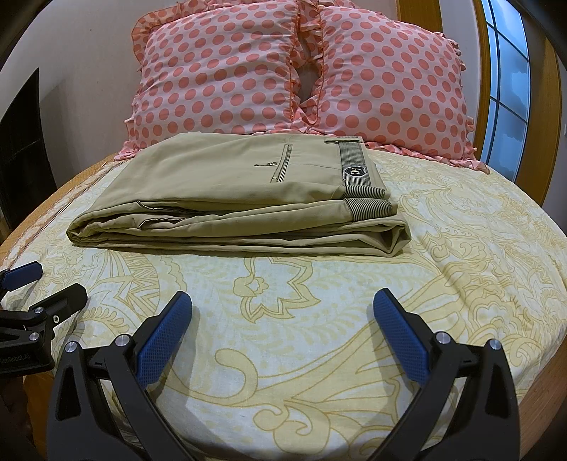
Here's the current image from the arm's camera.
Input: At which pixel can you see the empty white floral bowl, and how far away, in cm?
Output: I can't tell, because I don't see any empty white floral bowl.
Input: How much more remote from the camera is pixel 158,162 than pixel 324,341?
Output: About 15.7 centimeters.
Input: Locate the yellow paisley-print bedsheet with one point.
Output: 319,319
